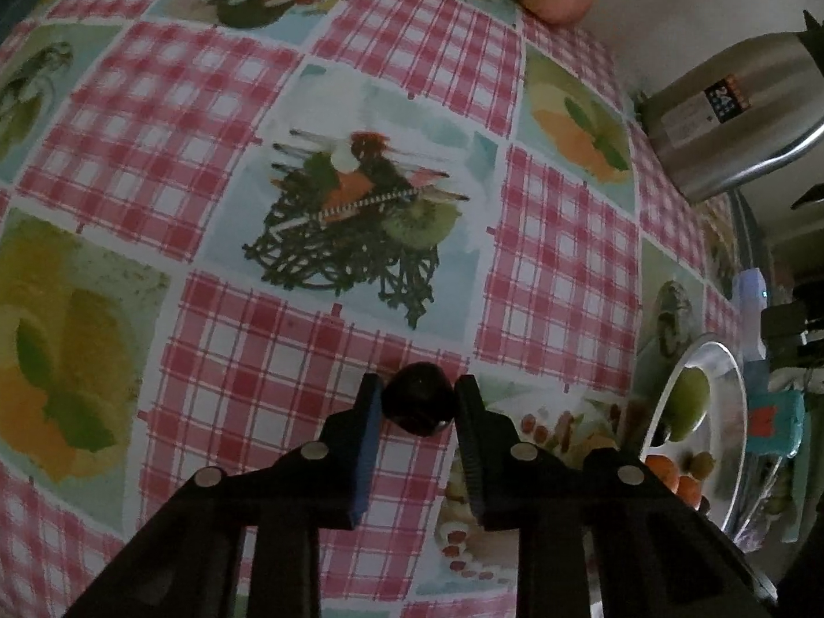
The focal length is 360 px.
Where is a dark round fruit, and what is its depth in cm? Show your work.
Pixel: (419, 401)
Edges: (401, 427), (442, 370)
Size in pixels = √((442 − 401)² + (427 − 370)²) = 70 px
Real size ≈ 2.5 cm
Distance = focal length × real size / size in pixels = 360 × 2.5 / 70 = 12.9 cm
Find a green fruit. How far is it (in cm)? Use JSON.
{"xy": [689, 401], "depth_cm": 17.4}
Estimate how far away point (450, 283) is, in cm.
15.7
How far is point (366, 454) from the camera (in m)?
0.086
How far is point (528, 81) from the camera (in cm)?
20.6
